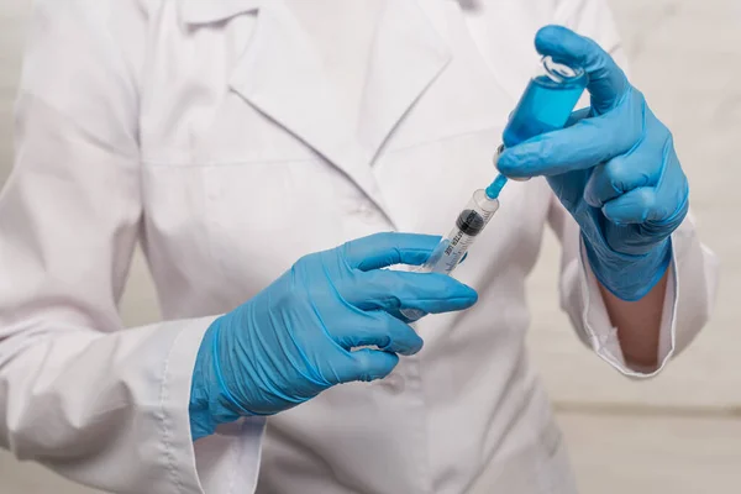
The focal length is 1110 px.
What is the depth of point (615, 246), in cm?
63.0
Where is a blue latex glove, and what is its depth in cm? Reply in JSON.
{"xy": [319, 330], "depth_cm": 59.5}
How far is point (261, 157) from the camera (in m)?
0.666
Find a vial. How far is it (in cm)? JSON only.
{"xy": [546, 101], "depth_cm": 55.0}
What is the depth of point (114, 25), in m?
0.677
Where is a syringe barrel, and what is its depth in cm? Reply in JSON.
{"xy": [458, 240], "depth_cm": 58.8}
